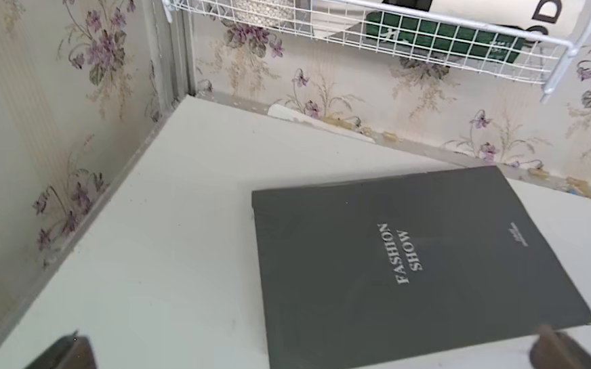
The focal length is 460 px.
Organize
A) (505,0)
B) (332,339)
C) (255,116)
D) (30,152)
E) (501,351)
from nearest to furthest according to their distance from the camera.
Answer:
1. (505,0)
2. (332,339)
3. (501,351)
4. (30,152)
5. (255,116)

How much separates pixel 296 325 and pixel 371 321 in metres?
0.060

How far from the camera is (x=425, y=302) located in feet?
1.295

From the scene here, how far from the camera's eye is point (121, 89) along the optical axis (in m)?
0.543

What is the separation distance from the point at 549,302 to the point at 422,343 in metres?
0.120

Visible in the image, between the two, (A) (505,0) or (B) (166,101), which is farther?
(B) (166,101)

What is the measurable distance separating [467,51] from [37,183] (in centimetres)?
41.0

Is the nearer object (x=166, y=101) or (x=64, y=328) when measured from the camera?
(x=64, y=328)

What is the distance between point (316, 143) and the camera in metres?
0.568

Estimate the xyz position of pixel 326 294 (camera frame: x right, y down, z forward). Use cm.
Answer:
(2.6, 8.1, 39.6)

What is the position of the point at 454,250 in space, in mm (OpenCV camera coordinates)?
(146, 53, 429)

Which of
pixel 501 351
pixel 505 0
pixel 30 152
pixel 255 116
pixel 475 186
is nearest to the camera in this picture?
pixel 505 0

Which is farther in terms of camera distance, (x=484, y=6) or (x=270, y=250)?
(x=270, y=250)

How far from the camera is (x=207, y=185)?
51.7 cm

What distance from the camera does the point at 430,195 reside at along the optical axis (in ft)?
1.535

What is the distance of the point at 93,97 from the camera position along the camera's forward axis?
500 mm

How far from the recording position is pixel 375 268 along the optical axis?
0.413 meters

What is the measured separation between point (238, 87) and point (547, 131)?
1.332 ft

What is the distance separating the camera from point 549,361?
0.094 metres

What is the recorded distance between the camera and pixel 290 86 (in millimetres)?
610

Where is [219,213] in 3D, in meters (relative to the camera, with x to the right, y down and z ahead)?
(-0.078, 0.025, 0.493)

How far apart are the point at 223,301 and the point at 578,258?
14.17 inches

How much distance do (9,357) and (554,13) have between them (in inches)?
18.67
